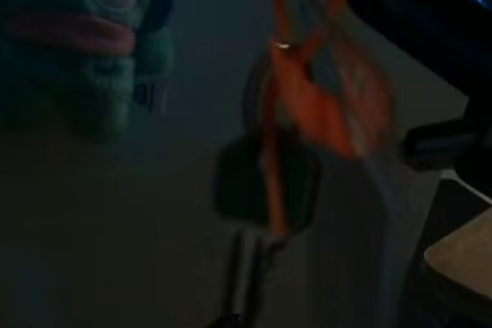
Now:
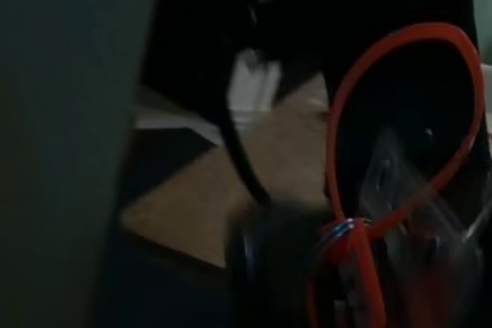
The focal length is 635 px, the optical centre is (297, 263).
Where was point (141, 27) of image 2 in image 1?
hidden
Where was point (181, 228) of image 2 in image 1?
[481, 273]
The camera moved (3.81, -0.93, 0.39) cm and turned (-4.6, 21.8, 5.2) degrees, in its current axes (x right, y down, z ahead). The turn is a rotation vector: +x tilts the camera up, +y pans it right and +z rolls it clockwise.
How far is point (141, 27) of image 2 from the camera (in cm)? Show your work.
In image 1: hidden, so can't triangulate
Estimated depth ≈ 38.3 cm
